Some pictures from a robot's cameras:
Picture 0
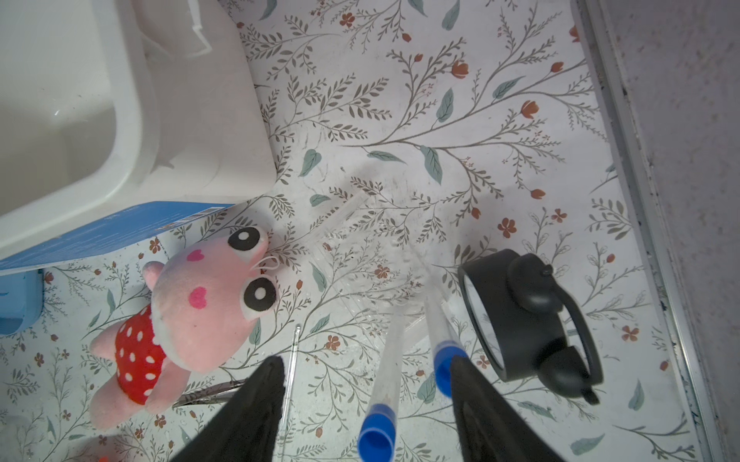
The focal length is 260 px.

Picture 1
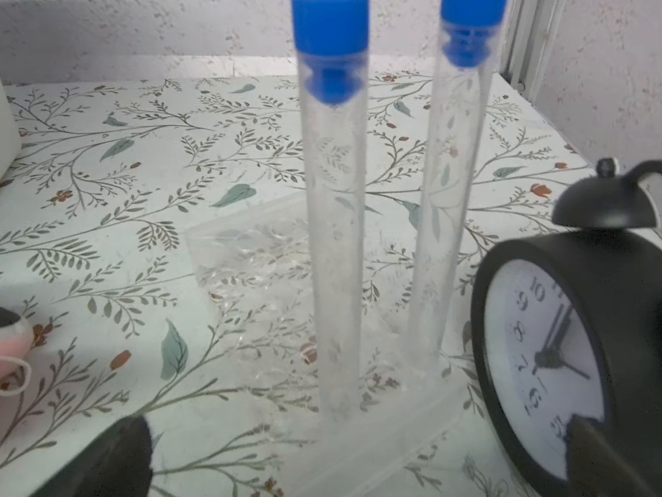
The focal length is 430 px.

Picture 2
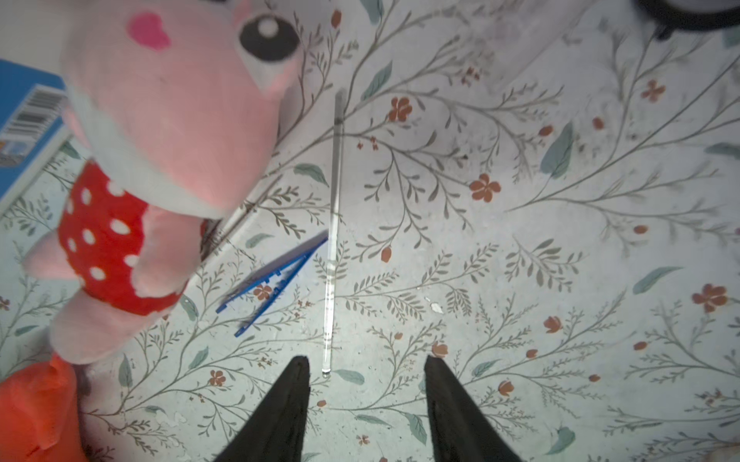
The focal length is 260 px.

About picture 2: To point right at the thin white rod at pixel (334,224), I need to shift 2.2 centimetres left and 0.2 centimetres up.
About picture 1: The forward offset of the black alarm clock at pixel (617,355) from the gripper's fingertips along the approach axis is 2.8 centimetres.
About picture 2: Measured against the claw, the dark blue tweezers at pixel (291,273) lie left.
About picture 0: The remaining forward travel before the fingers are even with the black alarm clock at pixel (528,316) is 6.1 centimetres.
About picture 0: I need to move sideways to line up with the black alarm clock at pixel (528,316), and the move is 10.5 centimetres right.
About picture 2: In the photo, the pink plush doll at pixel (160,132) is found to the left of the gripper.
